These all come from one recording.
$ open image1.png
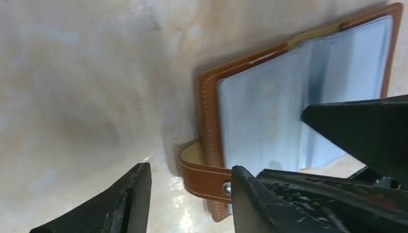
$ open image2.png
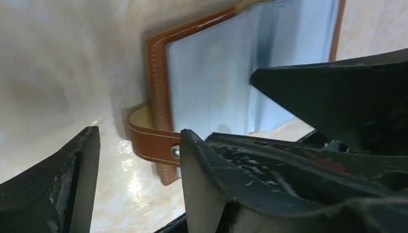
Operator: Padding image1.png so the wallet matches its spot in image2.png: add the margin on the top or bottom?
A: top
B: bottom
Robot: B
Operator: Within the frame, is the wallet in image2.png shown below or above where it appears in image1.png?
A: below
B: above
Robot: B
